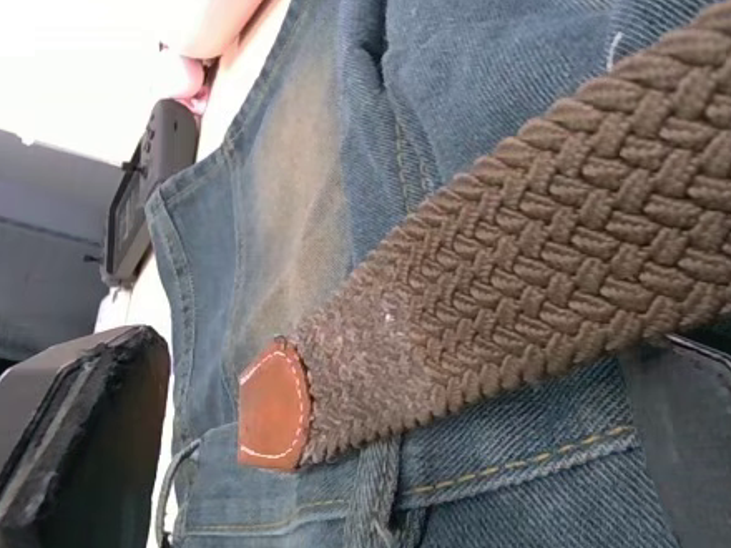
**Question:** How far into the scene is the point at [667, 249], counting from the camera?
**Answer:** Roughly 78mm from the viewpoint.

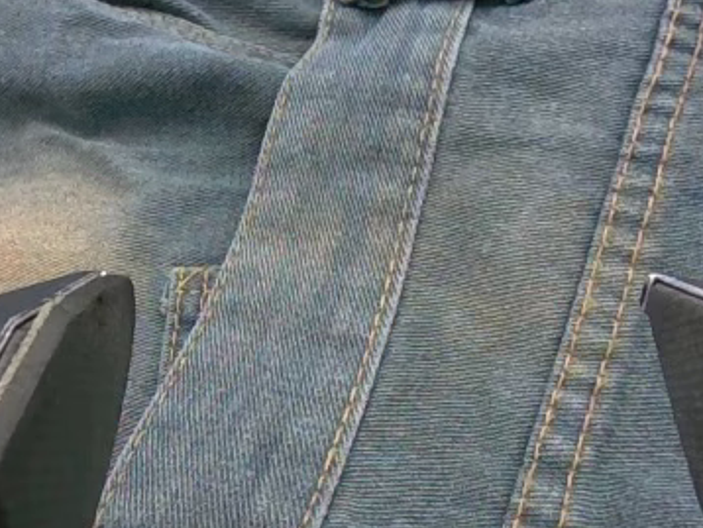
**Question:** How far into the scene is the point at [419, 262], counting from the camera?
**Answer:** Roughly 155mm from the viewpoint.

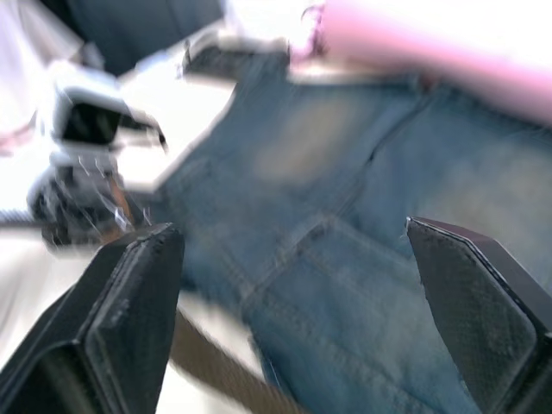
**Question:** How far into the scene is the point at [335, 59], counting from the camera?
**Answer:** Roughly 536mm from the viewpoint.

